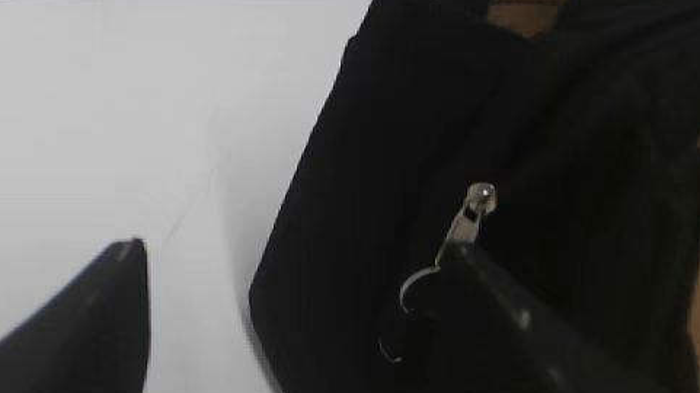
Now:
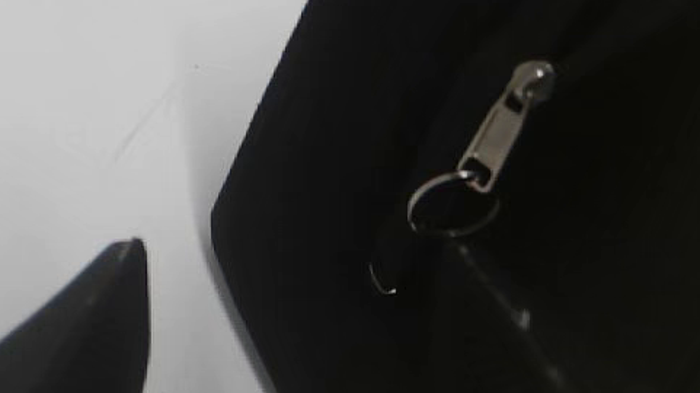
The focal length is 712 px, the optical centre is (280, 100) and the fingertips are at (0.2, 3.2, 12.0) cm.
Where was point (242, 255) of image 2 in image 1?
[277, 331]
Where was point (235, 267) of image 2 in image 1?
[271, 341]
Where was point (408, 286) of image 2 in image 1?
[409, 357]
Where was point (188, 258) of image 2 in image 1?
[232, 332]
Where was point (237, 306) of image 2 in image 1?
[276, 375]
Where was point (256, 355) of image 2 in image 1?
out of view
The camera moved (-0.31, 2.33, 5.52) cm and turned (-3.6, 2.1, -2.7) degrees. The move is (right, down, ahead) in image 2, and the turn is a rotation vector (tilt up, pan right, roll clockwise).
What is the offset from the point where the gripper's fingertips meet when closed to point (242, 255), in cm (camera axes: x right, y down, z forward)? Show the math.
In image 1: (277, 331)
Lens distortion: small
With the camera's turn undone = (277, 331) rotated by (3.6, -2.1, 2.7) degrees = (242, 282)
Shift in y = 282 - 255 = 27 px
Pixels from centre = 282 - 100 = 182 px
Depth = (focal length × move down - pixels from centre × move ahead) / shift = (712 × 2.33 - 182 × 5.52) / 27 = (1658.96 - 1004.64) / 27 = 654.32 / 27 = 24.2 cm
Right of the camera = (x - centre x) × depth / focal length = (242 - 280) × 24.2 / 712 = -1.3 cm
Down from the camera = (y - centre y) × depth / focal length = (255 - 100) × 24.2 / 712 = 5.3 cm
Offset = (right, down, depth) - fingertips = (-1.3, 5.3, 24.2) - (0.2, 3.2, 12.0) = (-1.5, 2.1, 12.2) cm
Between the fingers? no
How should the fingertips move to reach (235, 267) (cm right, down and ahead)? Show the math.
In image 1: (271, 341)
Lens distortion: small
With the camera's turn undone = (271, 341) rotated by (3.6, -2.1, 2.7) degrees = (235, 291)
Shift in y = 291 - 267 = 24 px
Pixels from centre = 291 - 100 = 191 px
Depth = (focal length × move down - pixels from centre × move ahead) / shift = (712 × 2.33 - 191 × 5.52) / 24 = (1658.96 - 1054.32) / 24 = 604.64 / 24 = 25.2 cm
Right of the camera = (x - centre x) × depth / focal length = (235 - 280) × 25.2 / 712 = -1.6 cm
Down from the camera = (y - centre y) × depth / focal length = (267 - 100) × 25.2 / 712 = 5.9 cm
Offset = (right, down, depth) - fingertips = (-1.6, 5.9, 25.2) - (0.2, 3.2, 12.0) = (-1.8, 2.7, 13.2) cm
Between the fingers? no
